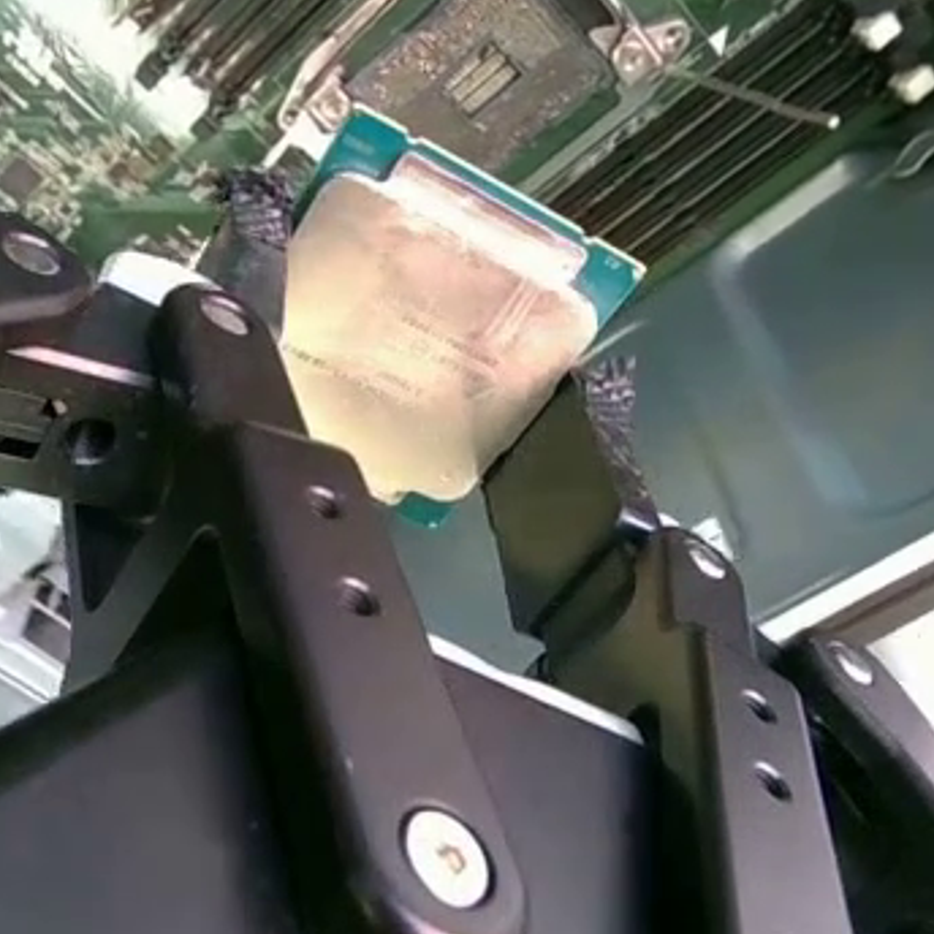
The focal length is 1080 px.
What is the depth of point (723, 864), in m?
0.074
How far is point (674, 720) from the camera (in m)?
0.092
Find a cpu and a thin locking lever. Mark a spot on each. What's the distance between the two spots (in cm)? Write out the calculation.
Cpu: pixel (438, 327), depth: about 14.3 cm
Thin locking lever: pixel (739, 96), depth: about 30.6 cm
Offset in the image plane: about 13.0 cm
Depth offset = 30.6 - 14.3 = 16.3 cm
Distance = sqrt(offset in the image plane^2 + depth offset^2) = sqrt(13.0^2 + 16.3^2) = 20.8 cm
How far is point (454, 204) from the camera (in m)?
0.137
